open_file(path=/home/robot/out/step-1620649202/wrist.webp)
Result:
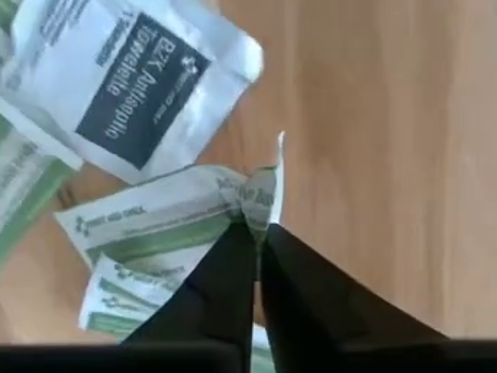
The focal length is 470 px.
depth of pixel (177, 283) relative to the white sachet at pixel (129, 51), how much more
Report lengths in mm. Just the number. 32
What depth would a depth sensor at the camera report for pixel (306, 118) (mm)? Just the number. 121
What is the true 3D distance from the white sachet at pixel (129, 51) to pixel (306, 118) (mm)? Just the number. 48
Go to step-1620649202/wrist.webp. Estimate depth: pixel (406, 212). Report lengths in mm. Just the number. 133
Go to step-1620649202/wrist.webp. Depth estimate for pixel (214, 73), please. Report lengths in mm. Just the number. 115
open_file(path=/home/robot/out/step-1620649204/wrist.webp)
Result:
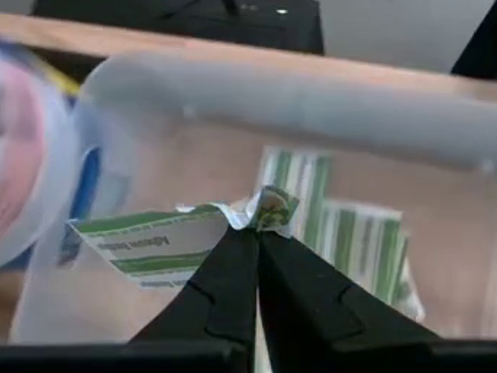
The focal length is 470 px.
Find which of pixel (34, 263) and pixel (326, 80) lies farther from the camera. pixel (326, 80)
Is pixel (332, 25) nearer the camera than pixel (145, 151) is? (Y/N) N
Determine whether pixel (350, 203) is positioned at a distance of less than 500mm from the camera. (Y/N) Y
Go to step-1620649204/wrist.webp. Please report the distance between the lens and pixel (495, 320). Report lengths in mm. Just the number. 225
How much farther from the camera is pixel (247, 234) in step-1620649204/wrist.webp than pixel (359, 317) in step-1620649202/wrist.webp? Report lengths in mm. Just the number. 33
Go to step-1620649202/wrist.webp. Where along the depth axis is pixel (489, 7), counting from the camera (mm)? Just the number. 108
